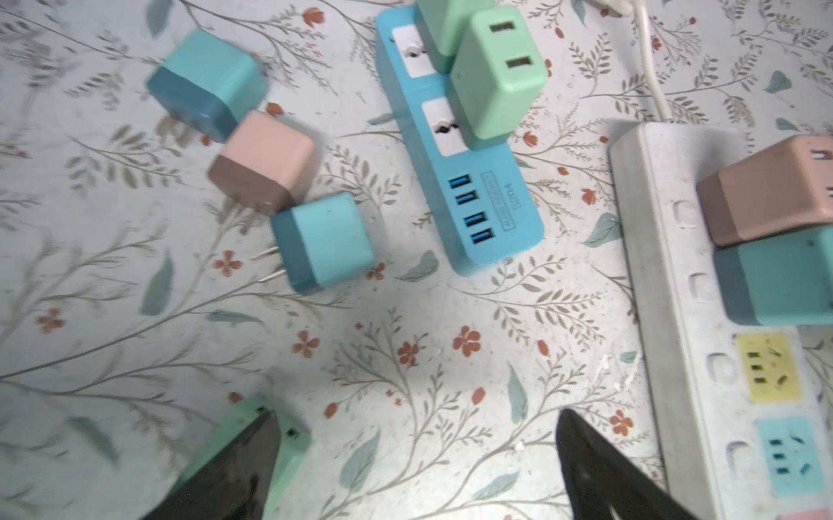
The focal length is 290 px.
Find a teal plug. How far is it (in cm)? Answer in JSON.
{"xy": [322, 243], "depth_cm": 15.0}
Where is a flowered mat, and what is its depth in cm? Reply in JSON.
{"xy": [406, 315], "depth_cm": 17.4}
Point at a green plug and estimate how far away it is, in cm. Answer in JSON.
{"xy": [289, 450], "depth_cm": 14.3}
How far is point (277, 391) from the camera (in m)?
0.158
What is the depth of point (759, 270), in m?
0.151
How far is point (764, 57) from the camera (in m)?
0.256
